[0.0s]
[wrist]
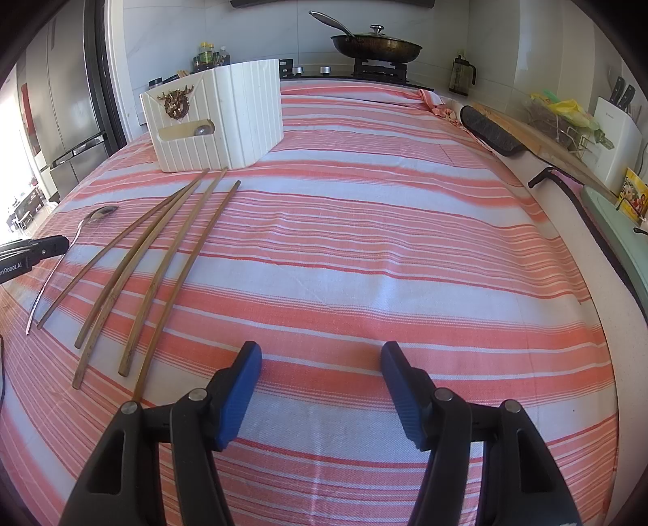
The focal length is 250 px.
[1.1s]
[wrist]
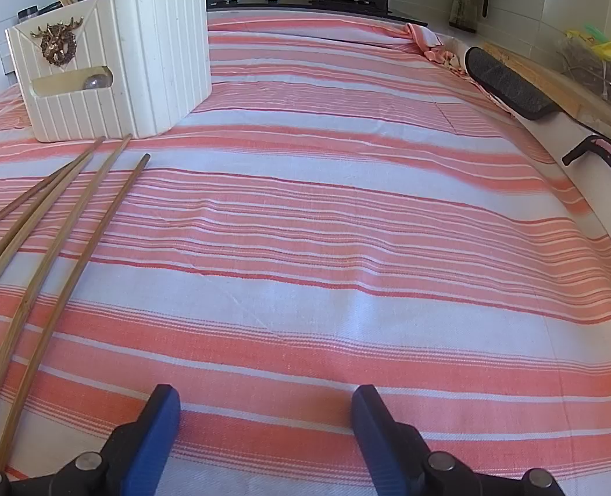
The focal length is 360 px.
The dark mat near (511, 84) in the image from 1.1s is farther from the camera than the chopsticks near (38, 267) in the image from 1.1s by 20.2 cm.
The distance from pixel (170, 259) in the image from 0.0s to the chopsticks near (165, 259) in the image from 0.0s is 0.4 cm.
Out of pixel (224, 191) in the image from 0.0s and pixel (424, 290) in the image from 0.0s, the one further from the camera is pixel (224, 191) in the image from 0.0s.
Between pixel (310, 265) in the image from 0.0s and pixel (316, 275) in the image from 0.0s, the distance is 0.9 cm.
